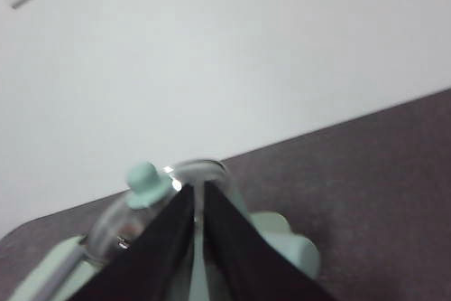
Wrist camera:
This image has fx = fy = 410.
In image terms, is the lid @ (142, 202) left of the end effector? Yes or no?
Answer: yes
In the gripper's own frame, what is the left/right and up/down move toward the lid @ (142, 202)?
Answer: left by 0.051 metres / down by 0.157 metres
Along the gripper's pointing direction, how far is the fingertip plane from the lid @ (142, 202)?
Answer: approximately 0.218 metres
